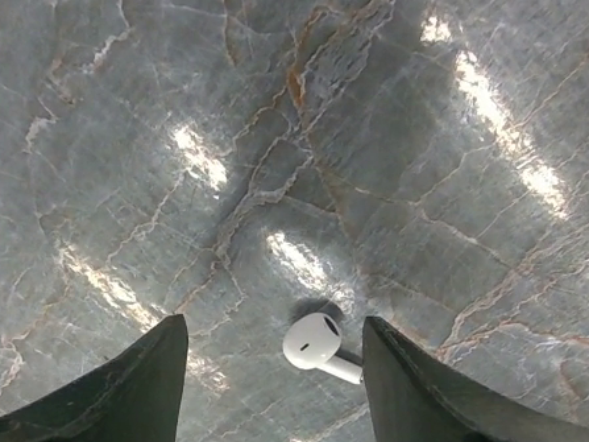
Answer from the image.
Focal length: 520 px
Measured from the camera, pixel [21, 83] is 14.1 centimetres away.
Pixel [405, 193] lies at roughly 14.4 centimetres from the camera.
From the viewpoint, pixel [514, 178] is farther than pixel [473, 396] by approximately 5.3 centimetres.
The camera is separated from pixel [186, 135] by 14.3 centimetres.
